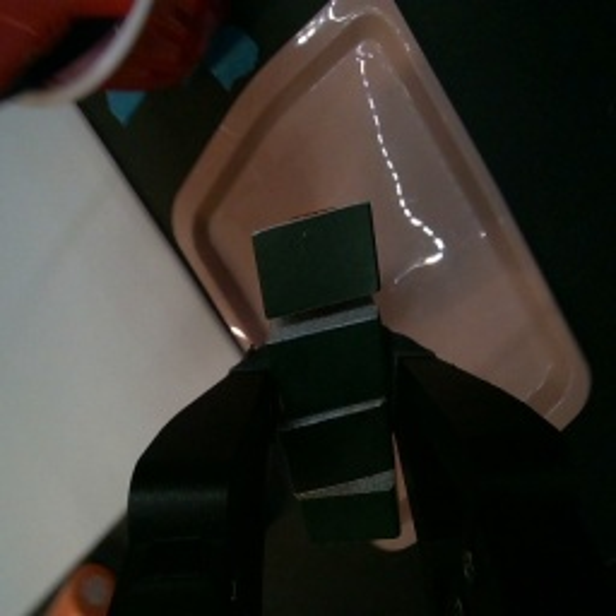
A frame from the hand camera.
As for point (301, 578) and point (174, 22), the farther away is point (301, 578).
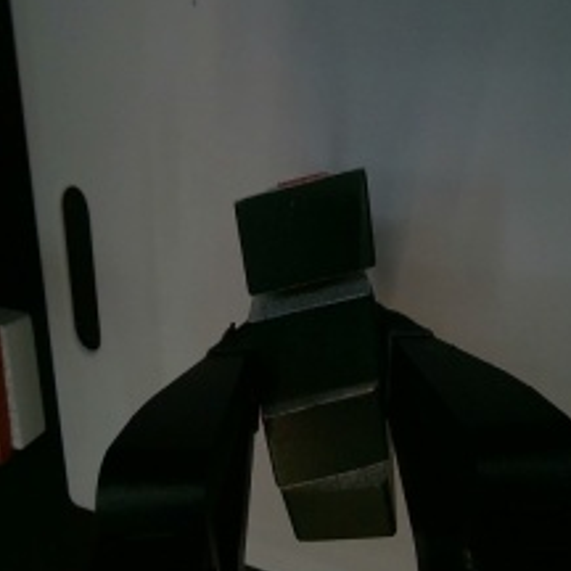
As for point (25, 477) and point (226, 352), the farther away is point (25, 477).
